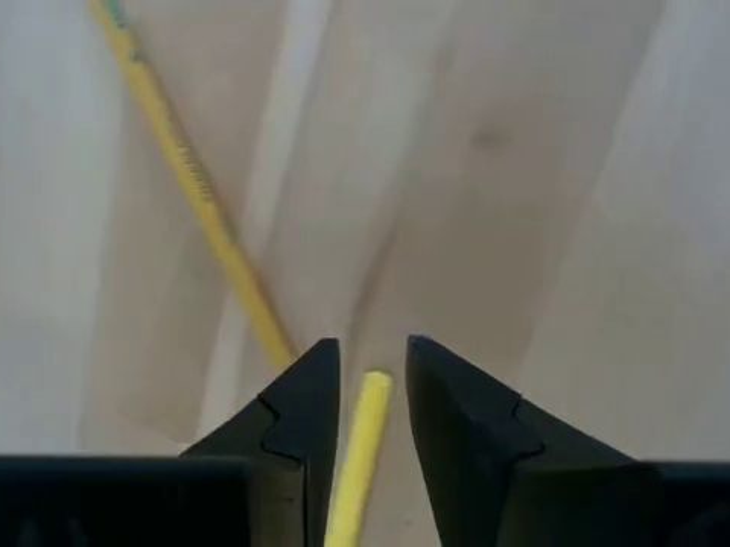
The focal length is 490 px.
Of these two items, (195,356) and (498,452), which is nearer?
(498,452)

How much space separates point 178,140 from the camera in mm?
153

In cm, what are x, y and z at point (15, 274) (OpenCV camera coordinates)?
(-13.3, 0.0, 17.6)

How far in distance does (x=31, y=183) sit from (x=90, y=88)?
4.2 centimetres

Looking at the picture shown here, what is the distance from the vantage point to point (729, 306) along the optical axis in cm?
13.3

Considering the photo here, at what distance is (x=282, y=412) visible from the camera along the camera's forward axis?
7.0 cm

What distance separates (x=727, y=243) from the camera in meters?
0.131

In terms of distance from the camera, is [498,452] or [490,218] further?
[490,218]

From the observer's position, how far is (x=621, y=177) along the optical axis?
133 millimetres

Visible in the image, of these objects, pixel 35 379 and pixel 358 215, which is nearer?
pixel 358 215

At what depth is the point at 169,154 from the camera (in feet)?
0.508

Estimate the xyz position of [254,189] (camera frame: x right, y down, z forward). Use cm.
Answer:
(-3.5, -2.6, 15.2)

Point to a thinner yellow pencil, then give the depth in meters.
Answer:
(203, 201), 0.156 meters

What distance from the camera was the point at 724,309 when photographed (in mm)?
134

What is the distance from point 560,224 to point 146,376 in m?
0.145

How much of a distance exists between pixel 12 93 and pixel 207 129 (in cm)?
7.7

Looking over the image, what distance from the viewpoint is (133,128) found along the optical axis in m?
0.156

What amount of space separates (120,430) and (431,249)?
0.440 feet
